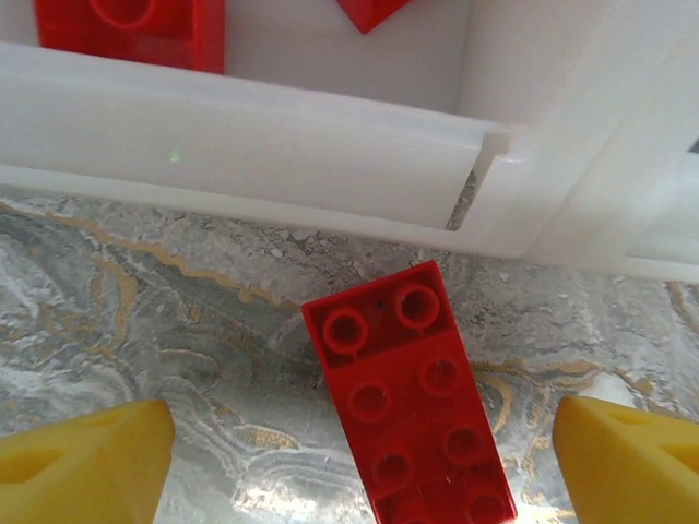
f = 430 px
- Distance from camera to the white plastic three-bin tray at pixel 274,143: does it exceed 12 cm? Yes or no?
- no
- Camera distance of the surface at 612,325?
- approx. 11.7 cm
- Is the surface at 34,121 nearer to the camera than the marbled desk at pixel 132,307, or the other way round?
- the surface at 34,121
